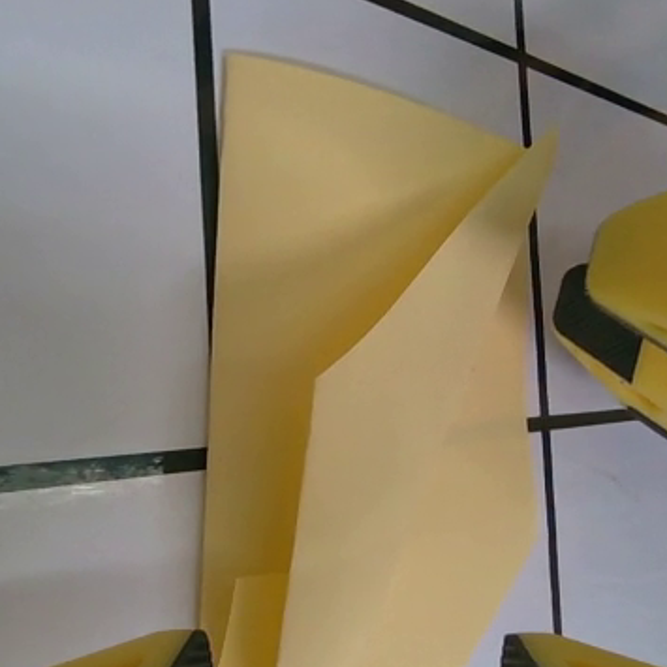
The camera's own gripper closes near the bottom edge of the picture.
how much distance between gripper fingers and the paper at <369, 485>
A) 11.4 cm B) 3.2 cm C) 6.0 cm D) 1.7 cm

C

